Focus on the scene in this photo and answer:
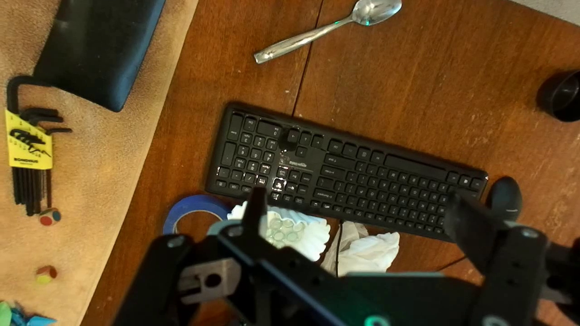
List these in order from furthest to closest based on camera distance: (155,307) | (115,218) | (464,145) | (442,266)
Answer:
(442,266), (464,145), (115,218), (155,307)

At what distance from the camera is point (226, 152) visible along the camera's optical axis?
47.3cm

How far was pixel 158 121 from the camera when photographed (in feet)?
1.516

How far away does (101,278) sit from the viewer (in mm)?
531

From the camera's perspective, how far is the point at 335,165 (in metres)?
0.509

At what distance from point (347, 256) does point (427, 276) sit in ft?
1.621

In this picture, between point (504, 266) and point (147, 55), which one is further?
point (147, 55)

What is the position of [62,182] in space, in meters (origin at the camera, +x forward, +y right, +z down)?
(0.462, -0.320, 0.025)

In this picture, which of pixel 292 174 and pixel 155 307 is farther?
pixel 292 174

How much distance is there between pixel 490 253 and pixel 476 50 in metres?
0.468

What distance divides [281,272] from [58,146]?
47.5 centimetres

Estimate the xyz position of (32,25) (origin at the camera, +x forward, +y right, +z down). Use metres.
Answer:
(0.397, -0.310, -0.166)

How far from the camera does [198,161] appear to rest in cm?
49.1

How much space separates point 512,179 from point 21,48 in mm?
751

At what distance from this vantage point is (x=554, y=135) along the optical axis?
570 millimetres

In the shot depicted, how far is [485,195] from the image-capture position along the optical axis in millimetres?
590

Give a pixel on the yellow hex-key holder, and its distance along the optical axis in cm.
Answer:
[25,151], 42.2 cm

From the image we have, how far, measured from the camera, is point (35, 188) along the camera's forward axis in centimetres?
44.8
